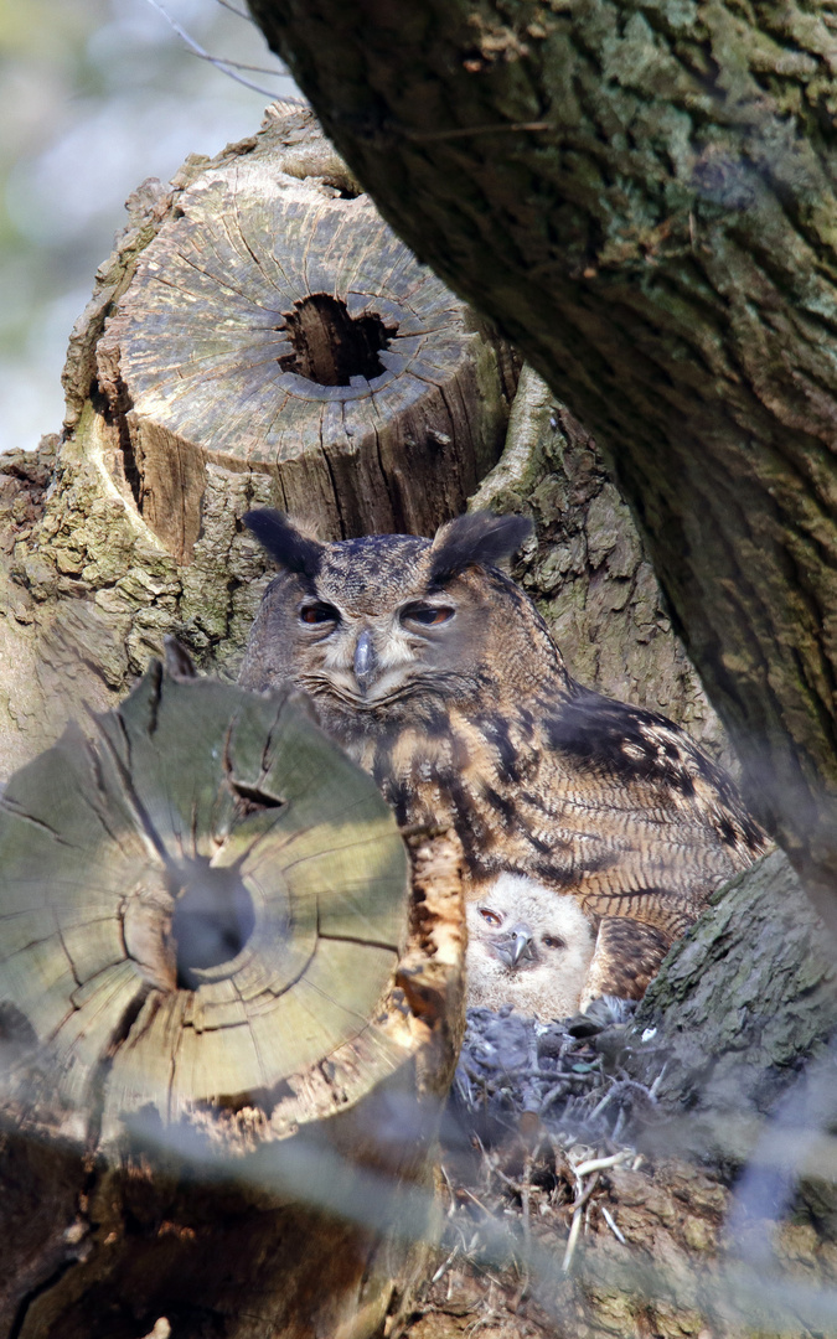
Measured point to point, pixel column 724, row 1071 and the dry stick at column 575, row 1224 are 19.6 cm apart.
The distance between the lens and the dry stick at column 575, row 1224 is 137.2 cm.
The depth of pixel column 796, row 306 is 115.7 cm.
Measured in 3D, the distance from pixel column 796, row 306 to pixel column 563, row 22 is 24.4 cm.
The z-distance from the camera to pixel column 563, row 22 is 108.2 cm.
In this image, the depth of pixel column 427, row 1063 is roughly 119.1 cm.
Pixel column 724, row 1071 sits 147.1 cm from the camera.
